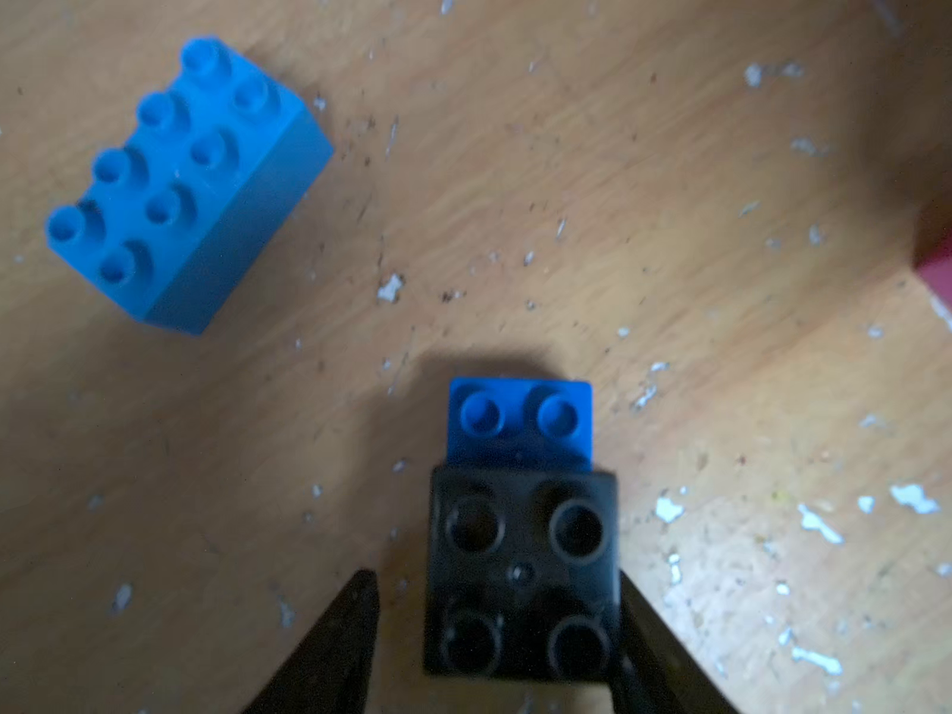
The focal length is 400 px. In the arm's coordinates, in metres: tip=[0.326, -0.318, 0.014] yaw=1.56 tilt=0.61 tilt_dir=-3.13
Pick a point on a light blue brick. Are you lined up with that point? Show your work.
Light blue brick: pixel (185, 185)
Where the gripper would land if lowered vertically: (479, 588)
Gap right in the image: about -0.067 m
Gap up in the image: about 0.087 m
Image right, in the arm's axes = (cos(yaw), sin(yaw)) = (cos(1.56), sin(1.56)) = (0.011, 1.000)
Image up, in the arm's axes = (-sin(yaw), cos(yaw)) = (-1.000, 0.011)
Move = gap right * image right + gap up * image up = -0.067 * (0.011, 1.000) + 0.087 * (-1.000, 0.011) = (-0.088, -0.066) m
Target = tip + move = (0.326, -0.318) + (-0.088, -0.066) = (0.238, -0.384) m
Distance to move = sqrt((-0.088)^2 + (-0.066)^2) = 0.110 m
Lined up (within 0.02 m)? 0.110 >= 0.02, so no
